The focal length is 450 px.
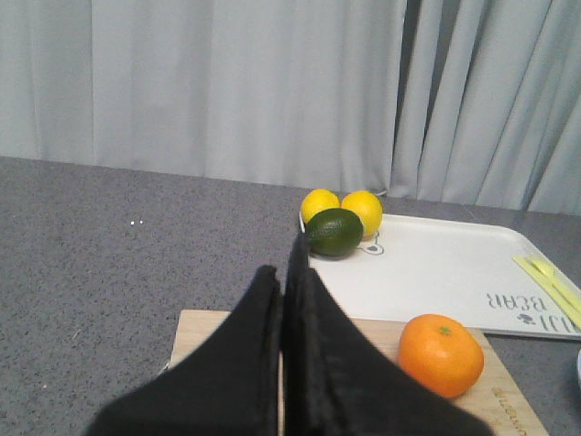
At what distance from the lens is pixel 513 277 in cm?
65.0

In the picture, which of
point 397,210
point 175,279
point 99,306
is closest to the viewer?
point 99,306

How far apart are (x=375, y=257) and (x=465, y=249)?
16.4 cm

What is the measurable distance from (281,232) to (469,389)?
0.330 m

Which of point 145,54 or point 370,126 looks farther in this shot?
point 370,126

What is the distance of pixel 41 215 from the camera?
0.610 meters

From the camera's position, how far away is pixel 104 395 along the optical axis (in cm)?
38.7

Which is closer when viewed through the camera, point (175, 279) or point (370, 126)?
point (175, 279)

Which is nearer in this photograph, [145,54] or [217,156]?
[145,54]

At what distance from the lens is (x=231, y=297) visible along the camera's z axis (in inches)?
20.50

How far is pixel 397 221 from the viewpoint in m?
0.751

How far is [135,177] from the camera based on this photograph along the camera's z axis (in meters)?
0.757

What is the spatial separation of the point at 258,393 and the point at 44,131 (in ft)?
2.591

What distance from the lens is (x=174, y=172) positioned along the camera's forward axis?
0.789 metres

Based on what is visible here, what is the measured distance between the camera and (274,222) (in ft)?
2.275

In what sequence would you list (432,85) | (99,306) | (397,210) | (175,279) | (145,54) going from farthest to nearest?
1. (397,210)
2. (432,85)
3. (145,54)
4. (175,279)
5. (99,306)

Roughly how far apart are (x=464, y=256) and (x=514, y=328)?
167mm

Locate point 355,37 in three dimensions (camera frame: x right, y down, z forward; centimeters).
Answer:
(10.3, -28.8, 70.5)

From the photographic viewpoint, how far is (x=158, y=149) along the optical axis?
0.764 metres

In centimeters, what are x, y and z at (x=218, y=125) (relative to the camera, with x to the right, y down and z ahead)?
(-12.2, -15.7, 75.4)

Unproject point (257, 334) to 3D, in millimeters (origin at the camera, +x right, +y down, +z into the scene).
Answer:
(-6, 21, 84)

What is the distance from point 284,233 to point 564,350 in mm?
374

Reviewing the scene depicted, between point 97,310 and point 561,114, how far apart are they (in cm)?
81.8
